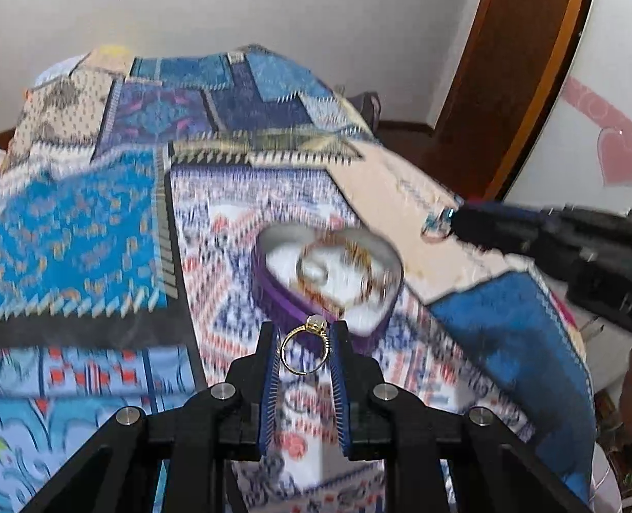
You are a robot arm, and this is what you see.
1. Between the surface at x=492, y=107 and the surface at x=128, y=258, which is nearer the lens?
The surface at x=128, y=258 is closest.
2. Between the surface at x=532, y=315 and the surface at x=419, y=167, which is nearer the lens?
The surface at x=532, y=315 is closest.
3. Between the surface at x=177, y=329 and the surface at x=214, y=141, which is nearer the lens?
The surface at x=177, y=329 is closest.
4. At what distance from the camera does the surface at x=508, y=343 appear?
Around 0.199 metres.
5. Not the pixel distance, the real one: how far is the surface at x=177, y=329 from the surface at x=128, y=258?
About 0.069 metres apart.
